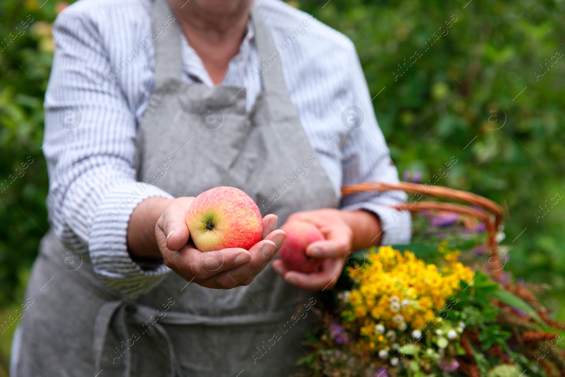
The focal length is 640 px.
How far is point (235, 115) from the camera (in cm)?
76.1
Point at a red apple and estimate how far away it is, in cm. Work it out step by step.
Position in the image: (224, 220)
Edges: (186, 218), (262, 221)
Size in the image = √((262 - 186)² + (221 - 218)²) = 76 px
Physical size ≈ 7.2 cm
Depth = focal length × physical size / size in the image = 640 × 7.2 / 76 = 60.6 cm
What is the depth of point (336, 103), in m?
0.850
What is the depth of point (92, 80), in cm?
72.4
